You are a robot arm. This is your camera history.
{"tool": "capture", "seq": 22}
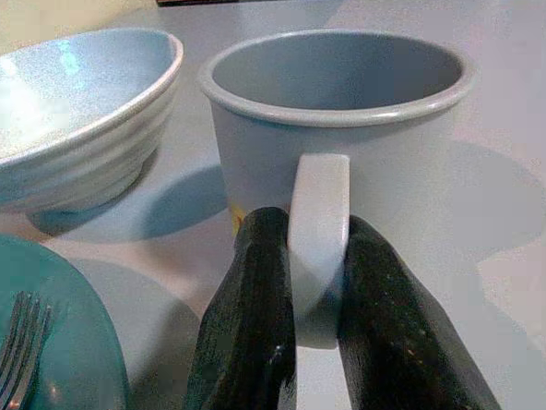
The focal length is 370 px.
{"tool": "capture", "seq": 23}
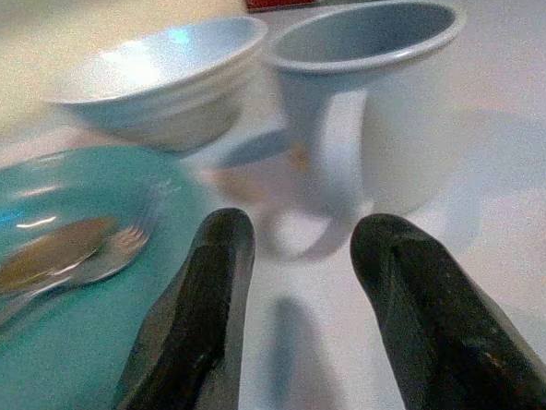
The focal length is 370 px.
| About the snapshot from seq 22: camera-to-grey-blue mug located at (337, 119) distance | 3.4 inches |
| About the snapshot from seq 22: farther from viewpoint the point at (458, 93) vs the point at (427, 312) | the point at (458, 93) |
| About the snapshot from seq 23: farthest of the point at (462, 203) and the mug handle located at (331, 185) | the point at (462, 203) |
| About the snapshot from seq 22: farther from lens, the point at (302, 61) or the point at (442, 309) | the point at (302, 61) |
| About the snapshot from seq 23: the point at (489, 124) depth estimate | 8.0 inches |
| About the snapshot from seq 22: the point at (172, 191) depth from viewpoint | 8.0 inches |
